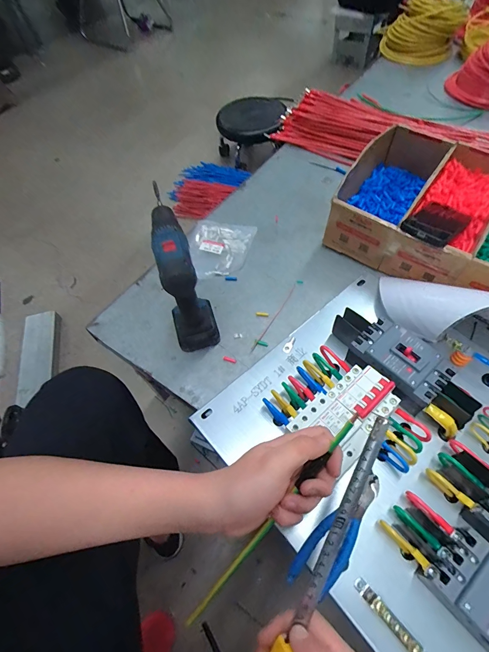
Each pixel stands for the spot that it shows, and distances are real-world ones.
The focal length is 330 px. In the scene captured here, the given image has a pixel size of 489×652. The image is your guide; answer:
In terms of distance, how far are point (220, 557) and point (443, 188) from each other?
0.95m

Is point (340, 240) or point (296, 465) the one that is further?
point (340, 240)

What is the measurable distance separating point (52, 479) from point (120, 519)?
0.07m

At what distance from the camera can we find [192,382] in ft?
1.82

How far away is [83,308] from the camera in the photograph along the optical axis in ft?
3.74

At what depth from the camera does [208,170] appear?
1436 millimetres

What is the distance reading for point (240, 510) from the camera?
0.28 m

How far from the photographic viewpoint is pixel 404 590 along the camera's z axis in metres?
0.40

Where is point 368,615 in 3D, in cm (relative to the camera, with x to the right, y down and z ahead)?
(14.4, 33.7, 38.6)

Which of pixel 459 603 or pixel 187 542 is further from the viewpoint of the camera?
pixel 187 542

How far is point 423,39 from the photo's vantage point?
1.15 m

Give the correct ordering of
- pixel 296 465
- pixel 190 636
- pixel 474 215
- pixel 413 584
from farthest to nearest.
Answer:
pixel 190 636 → pixel 474 215 → pixel 413 584 → pixel 296 465

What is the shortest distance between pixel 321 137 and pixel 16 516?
3.308 ft

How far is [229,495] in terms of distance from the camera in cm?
28.3

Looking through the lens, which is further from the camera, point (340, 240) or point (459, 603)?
point (340, 240)

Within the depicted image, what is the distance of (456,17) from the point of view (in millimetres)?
1120

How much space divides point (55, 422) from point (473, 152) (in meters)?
0.94

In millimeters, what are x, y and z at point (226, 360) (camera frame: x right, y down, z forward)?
(-31, 60, 571)

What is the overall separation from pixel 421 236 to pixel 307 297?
21.5cm

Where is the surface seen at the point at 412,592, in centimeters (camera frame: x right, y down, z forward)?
(19.9, 31.5, 39.3)

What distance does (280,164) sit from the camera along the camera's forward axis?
2.859 feet

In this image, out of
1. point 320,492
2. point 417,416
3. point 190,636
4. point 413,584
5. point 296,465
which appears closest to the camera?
point 296,465

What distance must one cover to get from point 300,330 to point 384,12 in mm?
2546
